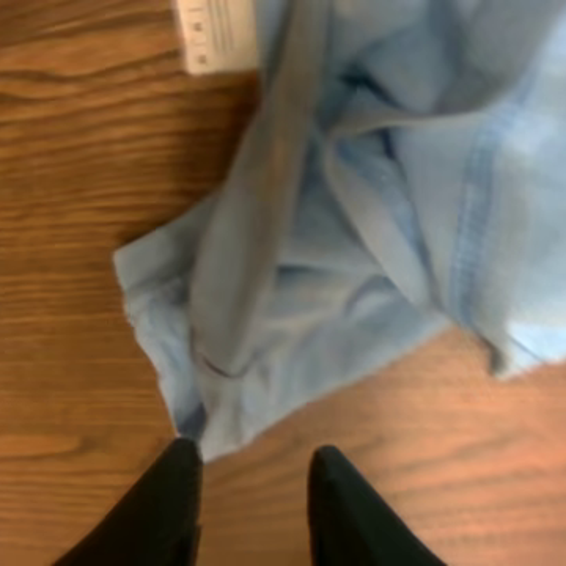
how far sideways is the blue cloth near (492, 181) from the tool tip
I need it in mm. right 69 mm
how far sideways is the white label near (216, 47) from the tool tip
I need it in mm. left 12 mm
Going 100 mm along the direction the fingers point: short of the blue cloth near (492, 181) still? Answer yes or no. no
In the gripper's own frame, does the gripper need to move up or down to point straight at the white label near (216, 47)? up
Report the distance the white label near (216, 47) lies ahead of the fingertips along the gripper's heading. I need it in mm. approx. 93 mm
